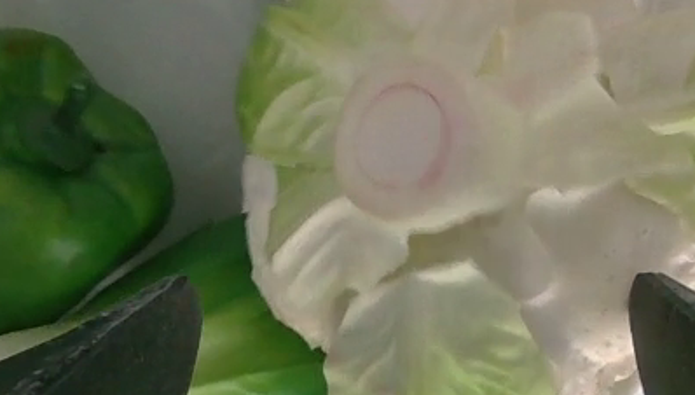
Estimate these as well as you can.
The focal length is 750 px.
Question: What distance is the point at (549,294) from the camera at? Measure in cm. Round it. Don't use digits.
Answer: Fourteen centimetres

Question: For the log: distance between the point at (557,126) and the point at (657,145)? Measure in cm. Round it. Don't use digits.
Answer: Two centimetres

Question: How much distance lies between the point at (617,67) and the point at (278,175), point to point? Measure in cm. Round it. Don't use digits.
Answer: Seven centimetres

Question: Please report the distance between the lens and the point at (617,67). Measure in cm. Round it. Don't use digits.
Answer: Fourteen centimetres

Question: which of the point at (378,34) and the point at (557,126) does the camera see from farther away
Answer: The point at (378,34)

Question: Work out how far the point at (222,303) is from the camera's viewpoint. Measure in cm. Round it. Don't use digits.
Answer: Nineteen centimetres

